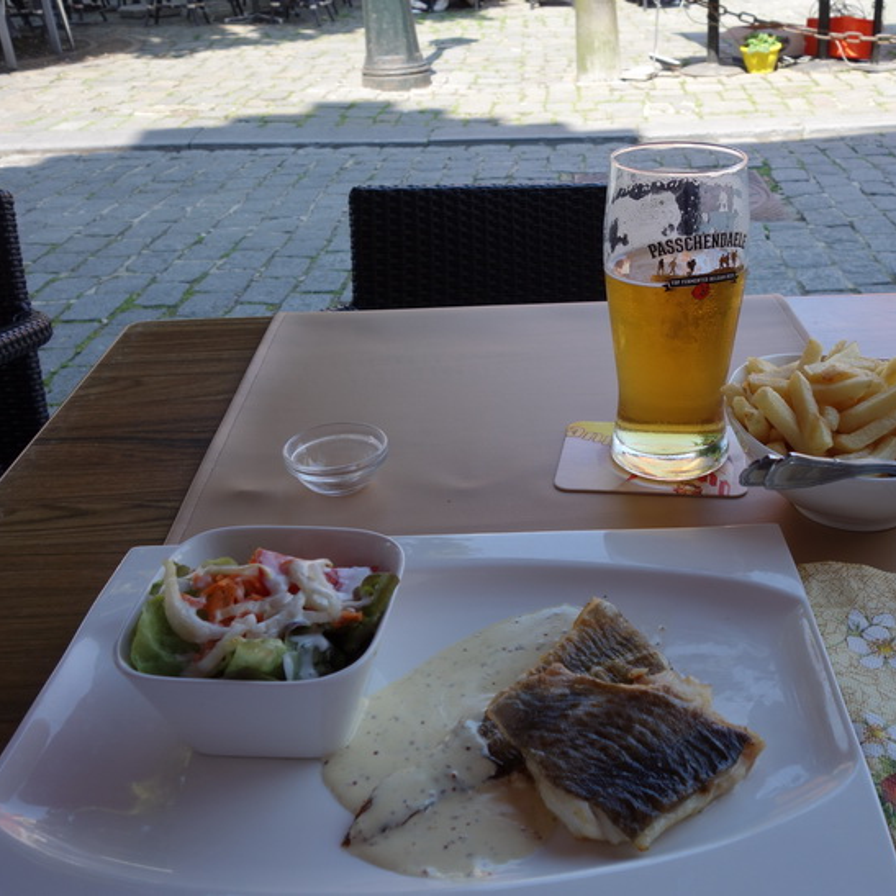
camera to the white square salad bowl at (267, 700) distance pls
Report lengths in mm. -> Roughly 547 millimetres.
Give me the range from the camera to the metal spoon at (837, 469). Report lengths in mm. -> Estimated at 662 millimetres.
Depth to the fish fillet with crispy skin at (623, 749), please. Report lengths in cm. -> I'd estimate 54.5 centimetres.
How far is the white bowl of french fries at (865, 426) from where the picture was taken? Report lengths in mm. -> The camera is 694 millimetres from the white bowl of french fries at (865, 426).
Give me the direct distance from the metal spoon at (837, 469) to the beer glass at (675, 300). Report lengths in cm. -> About 12.1 centimetres.
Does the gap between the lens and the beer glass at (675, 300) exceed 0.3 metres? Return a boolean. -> True
